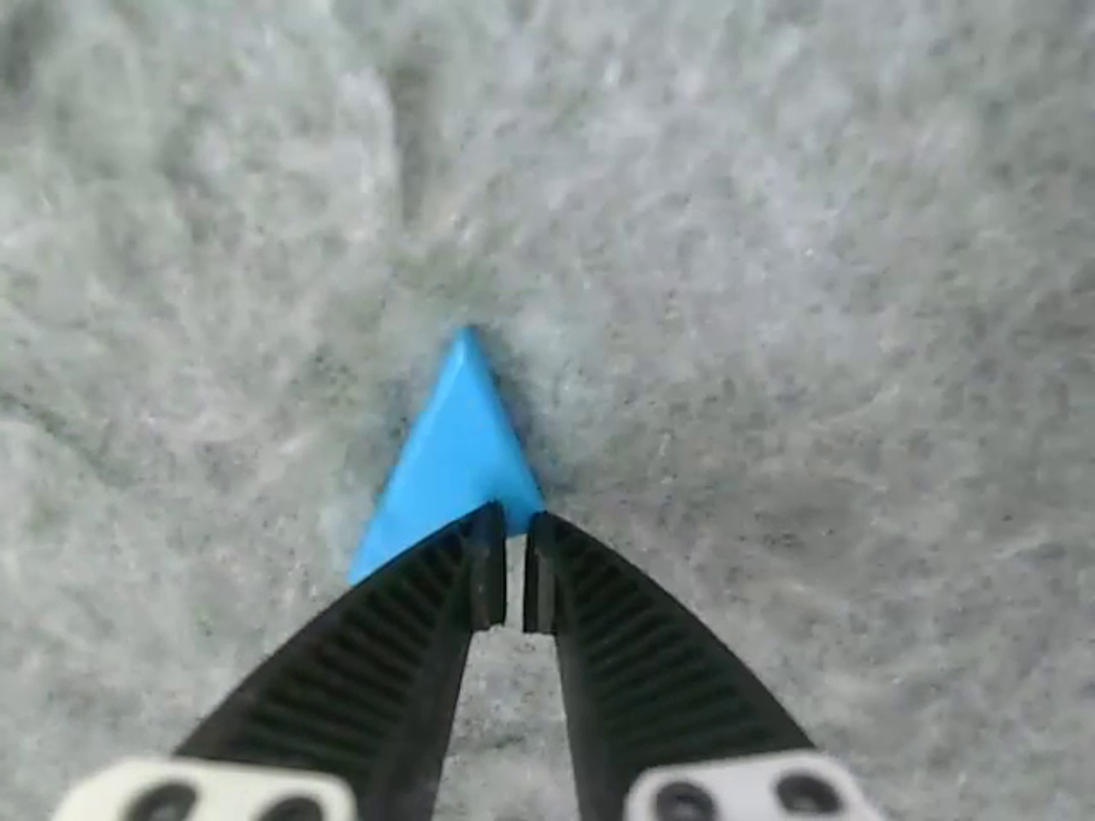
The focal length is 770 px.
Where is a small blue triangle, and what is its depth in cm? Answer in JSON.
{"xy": [462, 460], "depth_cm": 11.6}
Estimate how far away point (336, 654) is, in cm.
9.2
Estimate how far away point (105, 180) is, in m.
0.102
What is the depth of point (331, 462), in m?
0.121
